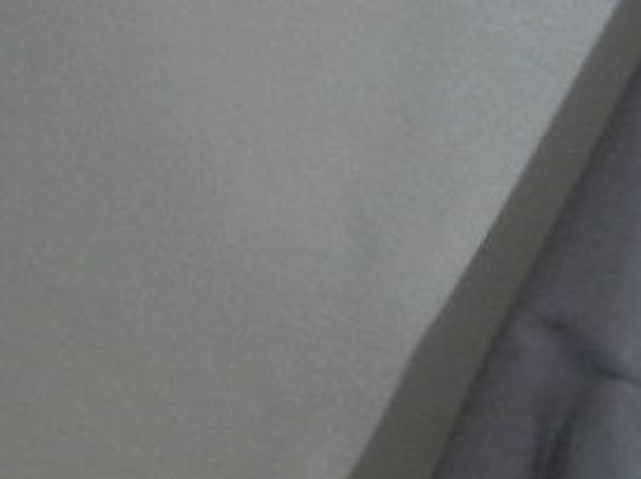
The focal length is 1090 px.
Seen from the camera, the point at (356, 92) lies at a depth of 17.9 centimeters.
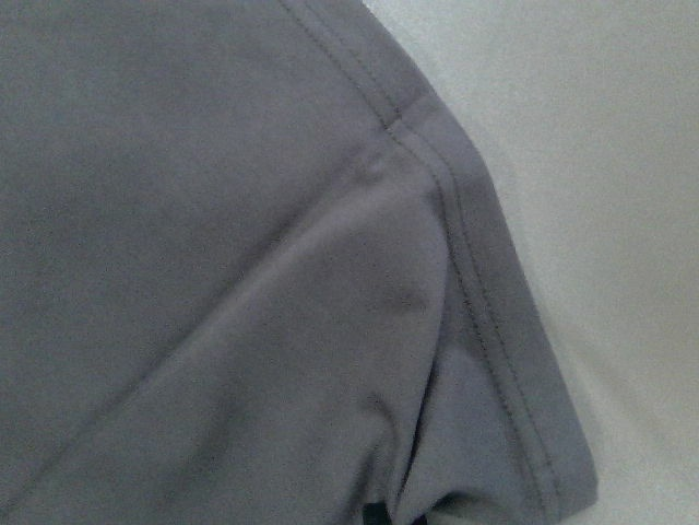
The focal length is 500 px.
Seen from the camera, the point at (649, 268) lies at a depth of 16.5 centimeters.
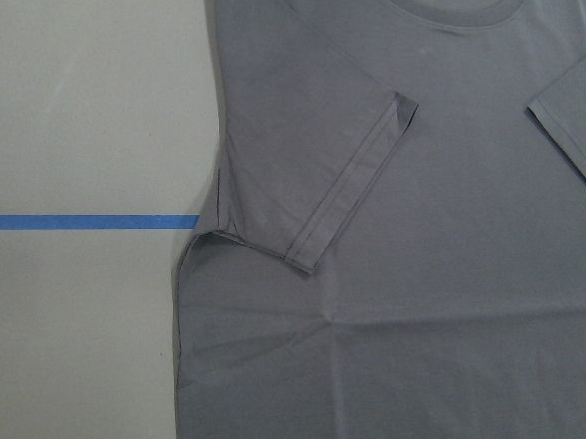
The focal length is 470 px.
Seen from the camera, the point at (250, 48) lies at a depth of 37.4 centimeters.
